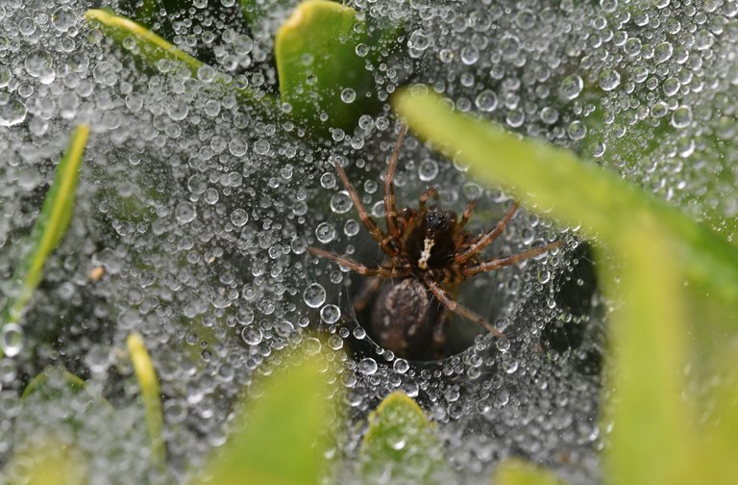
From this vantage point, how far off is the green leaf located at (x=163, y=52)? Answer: 6.6cm
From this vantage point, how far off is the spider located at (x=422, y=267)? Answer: 8.1cm
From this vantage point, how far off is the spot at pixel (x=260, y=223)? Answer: 7.6cm
